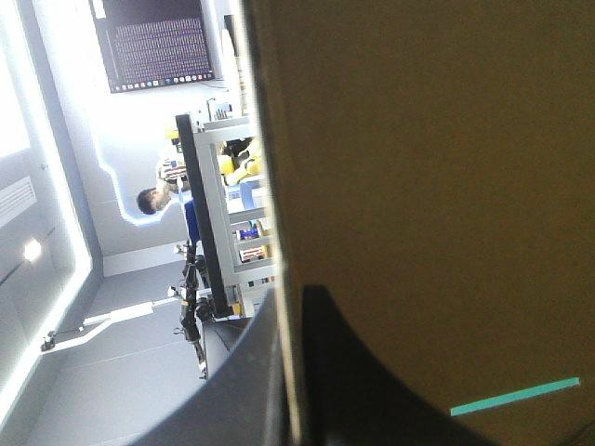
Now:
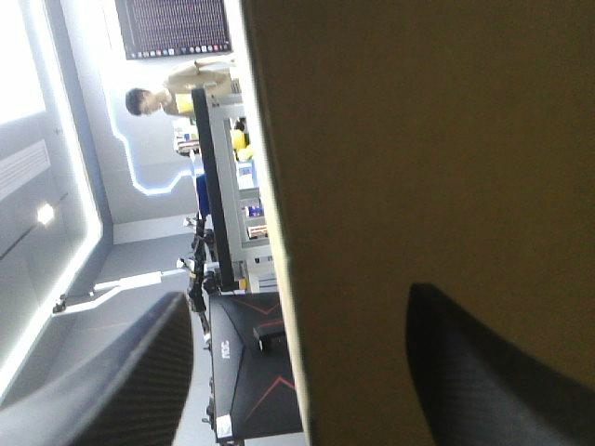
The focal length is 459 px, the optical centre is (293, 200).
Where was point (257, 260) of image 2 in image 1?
[250, 283]
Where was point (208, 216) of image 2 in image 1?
[199, 242]
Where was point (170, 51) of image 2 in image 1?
[154, 83]
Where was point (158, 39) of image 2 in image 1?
[142, 72]
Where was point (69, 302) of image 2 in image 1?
[58, 339]
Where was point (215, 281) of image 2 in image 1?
[208, 307]
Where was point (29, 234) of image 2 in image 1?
[15, 272]
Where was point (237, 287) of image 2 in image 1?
[231, 312]
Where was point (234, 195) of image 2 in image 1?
[224, 219]
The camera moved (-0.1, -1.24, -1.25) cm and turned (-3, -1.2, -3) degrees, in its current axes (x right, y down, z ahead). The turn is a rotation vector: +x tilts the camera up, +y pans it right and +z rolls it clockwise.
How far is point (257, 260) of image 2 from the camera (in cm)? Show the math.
Same point in image 1: (250, 283)
Lens distortion: small
Without the rotation = (250, 283) rotated by (3, 1.2, 3) degrees = (256, 256)
Shift in y = 256 - 260 = -4 px, too small to triangulate
Depth by eye ≈ 195.0 cm
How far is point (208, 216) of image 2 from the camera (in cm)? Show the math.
Same point in image 1: (199, 242)
Lens distortion: small
Without the rotation = (199, 242) rotated by (3, 1.2, 3) degrees = (208, 213)
Shift in y = 213 - 216 = -3 px, too small to triangulate
Depth by eye ≈ 225.3 cm
